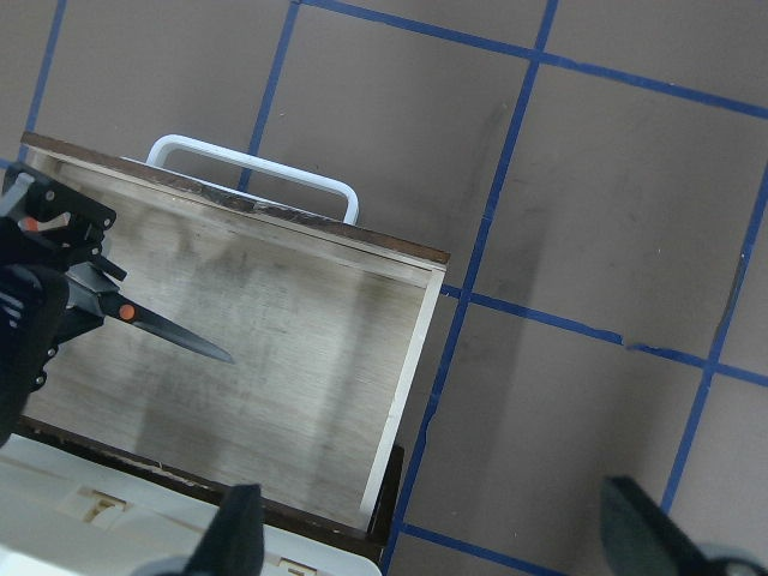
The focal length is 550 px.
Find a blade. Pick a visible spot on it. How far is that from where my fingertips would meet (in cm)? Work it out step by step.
Where the fingertips would meet: at (428, 493), depth ≈ 16.0 cm
Blade: at (115, 305), depth ≈ 38.4 cm
Forward = object depth − fingertip depth = 38.4 − 16.0 = 22.4 cm
Right of the fingertips ≈ -20.2 cm
Down from the fingertips ≈ -4.6 cm
Total distance = √(forward² + right² + down²) = √(22.4² + (-20.2)² + (-4.6)²) = 30.5 cm
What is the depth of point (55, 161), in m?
0.421
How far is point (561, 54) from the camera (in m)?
0.531
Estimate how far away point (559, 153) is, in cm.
53.2
